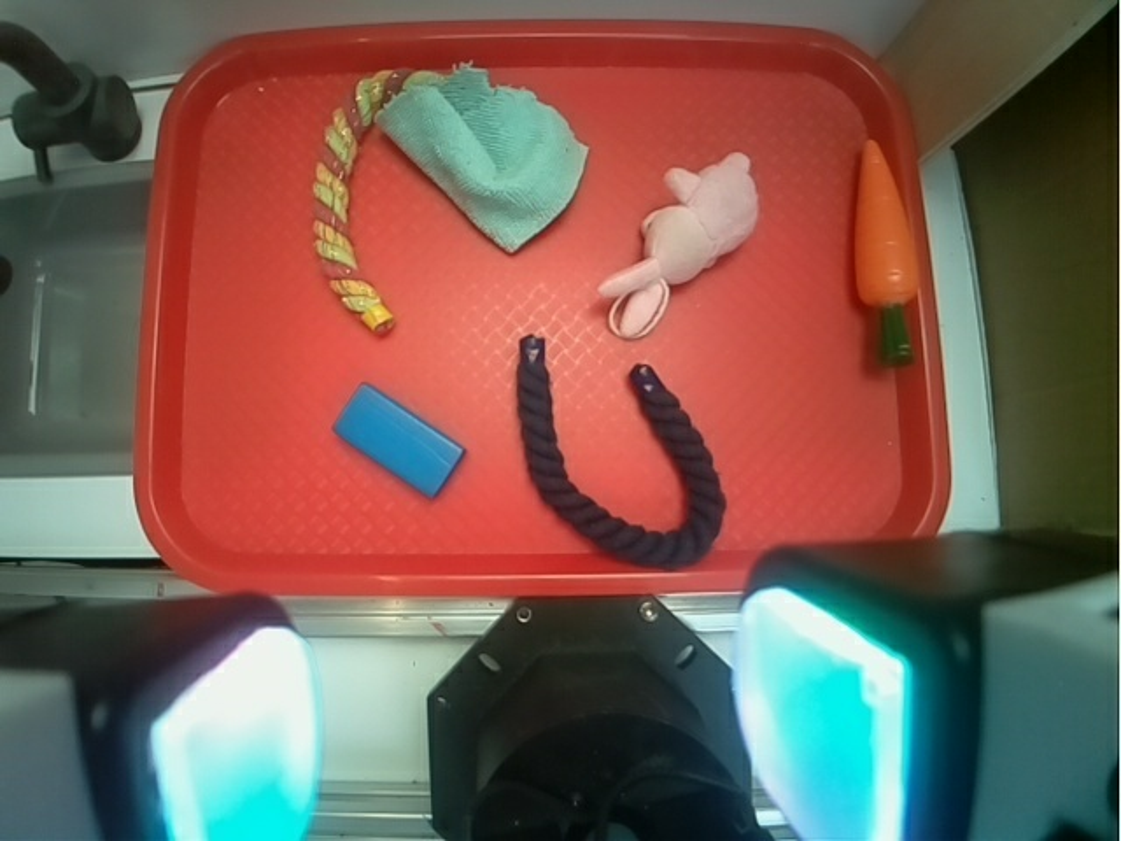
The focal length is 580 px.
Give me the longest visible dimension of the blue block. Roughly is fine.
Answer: approx. 6 cm
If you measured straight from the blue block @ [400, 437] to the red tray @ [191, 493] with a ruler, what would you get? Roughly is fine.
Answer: approx. 11 cm
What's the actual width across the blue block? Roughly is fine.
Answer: approx. 3 cm
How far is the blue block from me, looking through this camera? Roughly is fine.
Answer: approx. 27 cm
